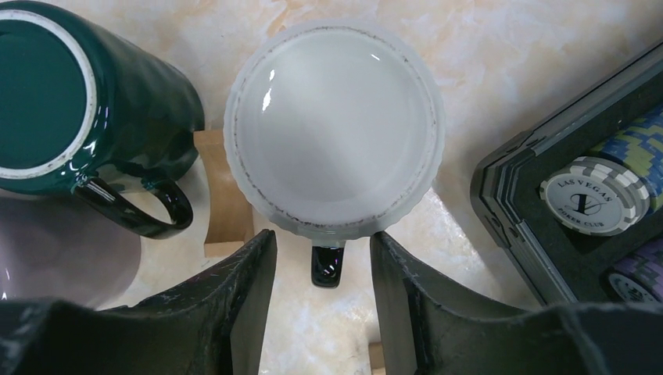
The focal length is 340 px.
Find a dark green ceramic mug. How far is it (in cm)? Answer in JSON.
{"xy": [102, 108], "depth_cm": 13.9}
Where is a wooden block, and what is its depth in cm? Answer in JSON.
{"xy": [231, 212], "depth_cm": 21.1}
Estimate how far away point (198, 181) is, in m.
0.224
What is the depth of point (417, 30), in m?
0.213
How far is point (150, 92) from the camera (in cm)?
16.4
